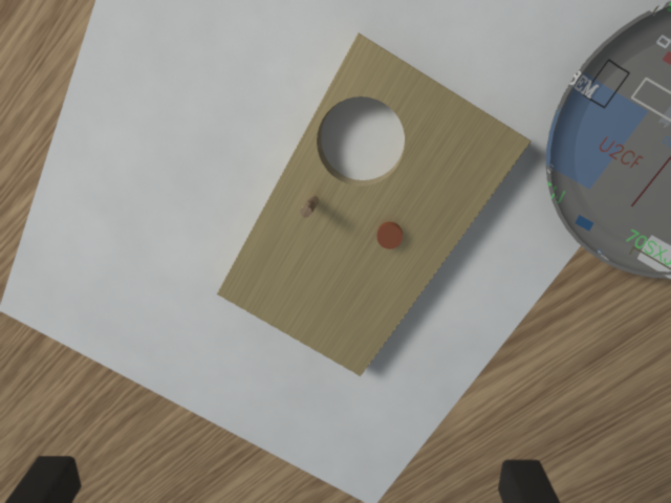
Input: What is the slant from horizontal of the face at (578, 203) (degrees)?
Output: About 20°
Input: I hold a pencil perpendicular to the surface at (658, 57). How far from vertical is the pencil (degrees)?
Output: About 0°
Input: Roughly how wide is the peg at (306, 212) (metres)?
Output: About 0.006 meters
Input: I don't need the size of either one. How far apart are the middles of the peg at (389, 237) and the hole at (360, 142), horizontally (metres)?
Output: About 0.056 meters
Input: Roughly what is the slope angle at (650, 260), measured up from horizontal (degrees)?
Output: About 29°
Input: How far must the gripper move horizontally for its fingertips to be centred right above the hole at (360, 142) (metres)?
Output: About 0.048 meters
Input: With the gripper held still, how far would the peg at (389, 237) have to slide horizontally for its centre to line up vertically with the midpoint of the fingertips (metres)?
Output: About 0.019 meters
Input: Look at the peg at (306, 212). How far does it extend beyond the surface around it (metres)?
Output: About 0.026 meters
